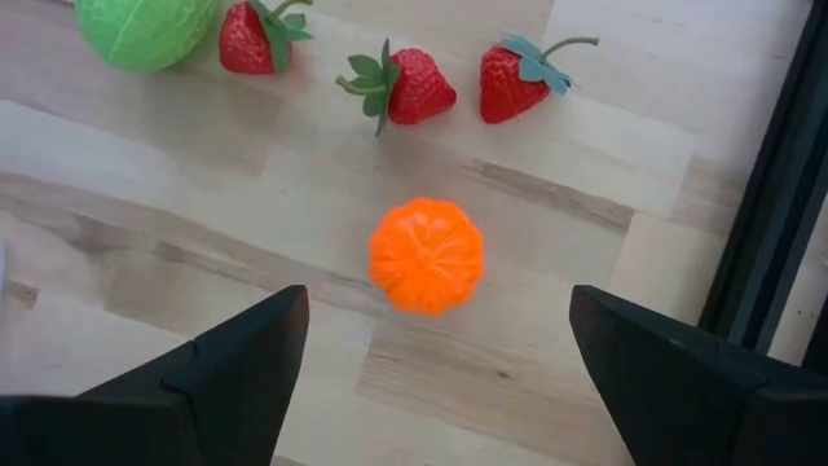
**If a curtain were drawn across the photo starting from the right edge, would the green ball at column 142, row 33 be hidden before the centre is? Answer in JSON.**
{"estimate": "no"}

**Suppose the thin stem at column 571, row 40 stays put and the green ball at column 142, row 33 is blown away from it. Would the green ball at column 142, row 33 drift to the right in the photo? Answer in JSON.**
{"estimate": "no"}

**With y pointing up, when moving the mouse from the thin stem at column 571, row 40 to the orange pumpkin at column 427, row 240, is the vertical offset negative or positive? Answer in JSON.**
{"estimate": "negative"}

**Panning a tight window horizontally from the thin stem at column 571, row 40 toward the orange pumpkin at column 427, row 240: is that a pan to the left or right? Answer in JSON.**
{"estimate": "left"}

